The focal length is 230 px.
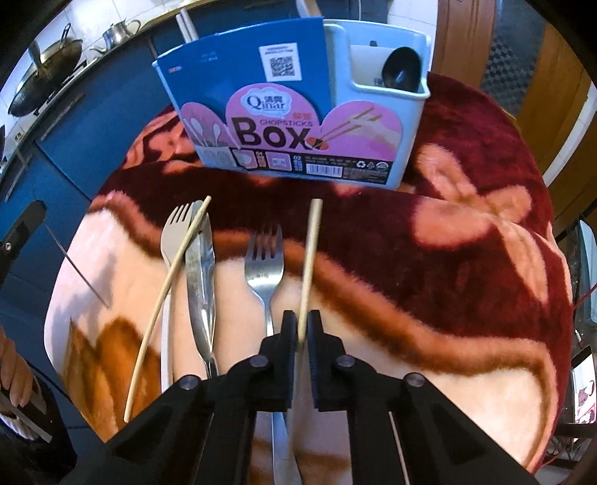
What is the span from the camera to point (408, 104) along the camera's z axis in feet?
0.315

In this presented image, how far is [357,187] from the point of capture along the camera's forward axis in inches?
6.18

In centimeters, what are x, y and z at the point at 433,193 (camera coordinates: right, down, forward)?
(11.8, -5.7, 17.0)

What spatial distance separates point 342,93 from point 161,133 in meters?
0.282

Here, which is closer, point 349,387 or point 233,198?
point 349,387

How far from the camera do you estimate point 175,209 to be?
0.171 m

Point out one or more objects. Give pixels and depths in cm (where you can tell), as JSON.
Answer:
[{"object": "wooden chopstick", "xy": [312, 257], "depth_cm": 13.6}, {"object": "dark spoon", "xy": [401, 73]}, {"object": "box", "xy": [299, 112], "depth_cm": 11.5}, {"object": "pale fork", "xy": [174, 239], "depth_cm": 15.4}, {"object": "knife", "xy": [202, 276], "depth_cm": 14.0}]

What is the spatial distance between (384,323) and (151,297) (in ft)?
0.527

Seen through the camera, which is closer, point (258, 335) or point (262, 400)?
point (262, 400)

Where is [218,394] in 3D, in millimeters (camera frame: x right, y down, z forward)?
(-27, 45, 63)

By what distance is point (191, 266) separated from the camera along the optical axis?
144mm

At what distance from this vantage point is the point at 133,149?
0.852 ft

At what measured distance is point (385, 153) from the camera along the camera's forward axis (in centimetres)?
13.2

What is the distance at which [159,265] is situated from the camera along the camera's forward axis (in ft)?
0.508

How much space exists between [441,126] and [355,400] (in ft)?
0.865

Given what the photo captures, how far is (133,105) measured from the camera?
376 millimetres

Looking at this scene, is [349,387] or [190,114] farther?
[190,114]

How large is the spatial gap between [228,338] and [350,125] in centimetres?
14.6
